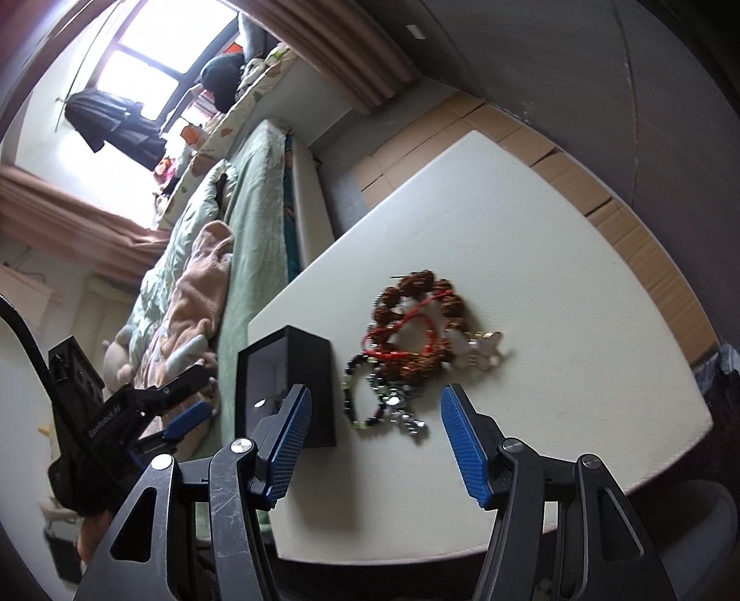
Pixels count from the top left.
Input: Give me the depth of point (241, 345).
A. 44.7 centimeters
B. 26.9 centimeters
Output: A
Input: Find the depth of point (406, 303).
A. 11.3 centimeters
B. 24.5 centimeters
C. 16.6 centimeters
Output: B
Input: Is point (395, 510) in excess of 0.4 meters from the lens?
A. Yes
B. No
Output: B
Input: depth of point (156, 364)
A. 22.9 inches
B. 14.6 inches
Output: A
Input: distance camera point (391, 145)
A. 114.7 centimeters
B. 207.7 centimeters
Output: A
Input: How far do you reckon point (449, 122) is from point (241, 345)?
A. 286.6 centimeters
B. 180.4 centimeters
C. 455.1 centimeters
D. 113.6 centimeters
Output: D
